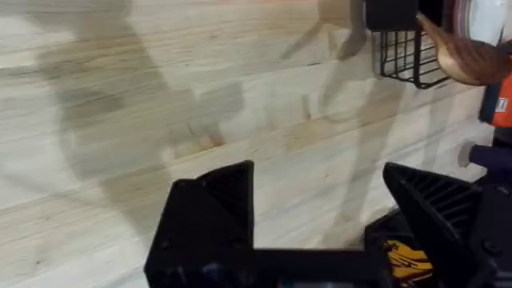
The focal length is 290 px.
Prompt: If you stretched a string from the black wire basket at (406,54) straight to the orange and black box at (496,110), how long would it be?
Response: 17.5 inches

